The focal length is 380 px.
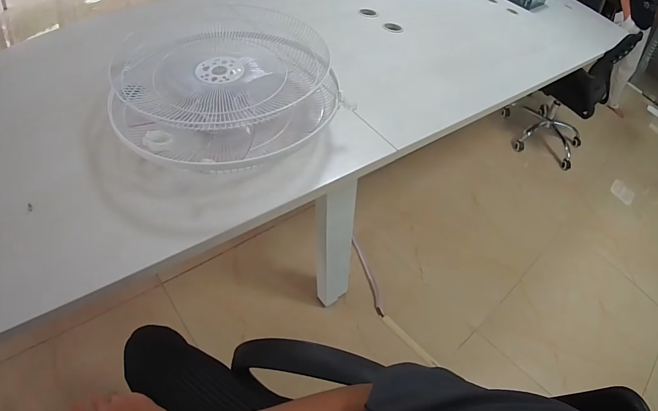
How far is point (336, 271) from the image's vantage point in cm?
121.6

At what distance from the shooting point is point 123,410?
0.998 ft

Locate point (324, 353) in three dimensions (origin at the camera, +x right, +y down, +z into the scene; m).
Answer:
(-0.013, 0.268, 0.654)

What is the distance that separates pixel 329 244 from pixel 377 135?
0.437m

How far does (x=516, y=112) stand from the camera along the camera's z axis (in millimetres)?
2284

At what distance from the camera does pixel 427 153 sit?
188.6cm

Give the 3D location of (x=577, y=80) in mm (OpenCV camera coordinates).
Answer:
(1272, -614, 1580)

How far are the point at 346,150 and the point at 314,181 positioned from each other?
9.9cm

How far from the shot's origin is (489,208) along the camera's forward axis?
176.5 cm

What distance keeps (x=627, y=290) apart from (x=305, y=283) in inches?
60.70

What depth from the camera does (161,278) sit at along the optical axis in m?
1.335

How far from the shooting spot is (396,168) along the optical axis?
69.34 inches

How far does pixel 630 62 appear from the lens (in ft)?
7.646

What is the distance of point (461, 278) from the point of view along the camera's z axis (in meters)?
1.469

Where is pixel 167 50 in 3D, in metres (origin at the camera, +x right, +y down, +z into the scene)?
(-0.364, -0.323, 0.732)
